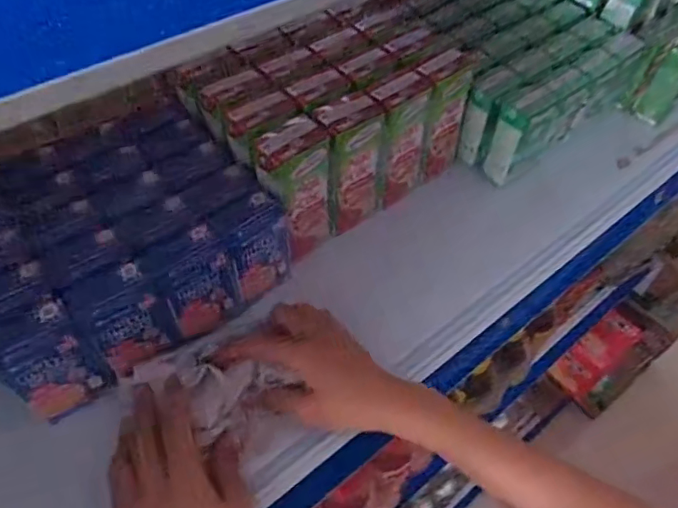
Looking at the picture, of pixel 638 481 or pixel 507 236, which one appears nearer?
pixel 507 236

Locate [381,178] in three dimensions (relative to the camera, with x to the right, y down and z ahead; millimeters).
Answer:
(37, -67, 467)

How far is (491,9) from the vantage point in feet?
1.911

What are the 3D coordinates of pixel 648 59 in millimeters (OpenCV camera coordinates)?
(328, -207, 555)

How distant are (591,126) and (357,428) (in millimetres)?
405

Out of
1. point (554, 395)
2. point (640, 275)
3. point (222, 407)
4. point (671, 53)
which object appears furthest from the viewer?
point (554, 395)

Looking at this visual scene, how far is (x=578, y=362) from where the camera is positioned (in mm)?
984

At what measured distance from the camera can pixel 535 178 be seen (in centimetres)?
54.4

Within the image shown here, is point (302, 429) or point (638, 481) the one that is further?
point (638, 481)

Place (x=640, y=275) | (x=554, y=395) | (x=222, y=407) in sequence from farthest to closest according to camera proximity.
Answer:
1. (x=554, y=395)
2. (x=640, y=275)
3. (x=222, y=407)

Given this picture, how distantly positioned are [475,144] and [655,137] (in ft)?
0.773

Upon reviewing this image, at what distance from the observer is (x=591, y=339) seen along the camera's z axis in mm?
977

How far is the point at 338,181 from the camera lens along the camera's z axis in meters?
0.434

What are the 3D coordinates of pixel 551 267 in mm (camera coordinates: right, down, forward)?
(198, 13, 488)

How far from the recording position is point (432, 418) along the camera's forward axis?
0.366 meters

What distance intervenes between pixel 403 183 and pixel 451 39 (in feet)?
0.536

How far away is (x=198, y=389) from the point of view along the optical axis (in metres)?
0.349

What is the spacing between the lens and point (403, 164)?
1.558 ft

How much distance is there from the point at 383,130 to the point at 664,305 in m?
0.906

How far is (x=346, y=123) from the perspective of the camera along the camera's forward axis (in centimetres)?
40.0

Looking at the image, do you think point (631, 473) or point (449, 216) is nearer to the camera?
point (449, 216)

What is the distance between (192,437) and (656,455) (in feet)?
4.552

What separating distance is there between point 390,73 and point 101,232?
0.874ft
